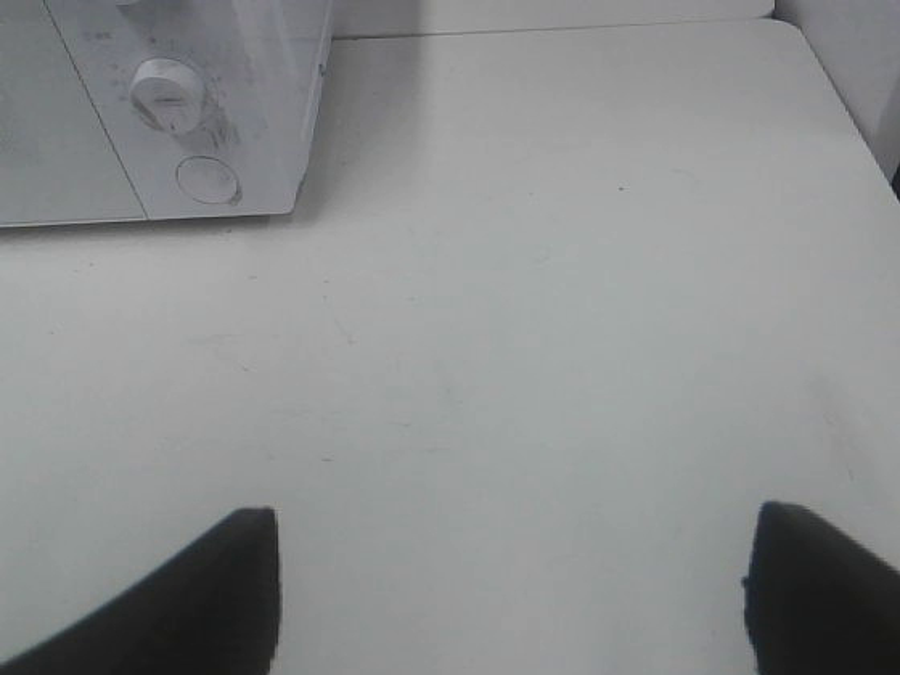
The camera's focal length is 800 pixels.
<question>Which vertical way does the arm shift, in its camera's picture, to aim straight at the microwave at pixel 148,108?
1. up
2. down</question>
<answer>1</answer>
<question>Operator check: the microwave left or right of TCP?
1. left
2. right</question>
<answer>1</answer>
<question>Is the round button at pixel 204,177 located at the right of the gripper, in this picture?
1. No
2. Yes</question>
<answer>1</answer>
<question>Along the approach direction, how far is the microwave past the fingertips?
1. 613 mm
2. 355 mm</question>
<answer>2</answer>
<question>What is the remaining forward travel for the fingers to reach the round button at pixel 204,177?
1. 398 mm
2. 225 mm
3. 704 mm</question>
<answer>1</answer>
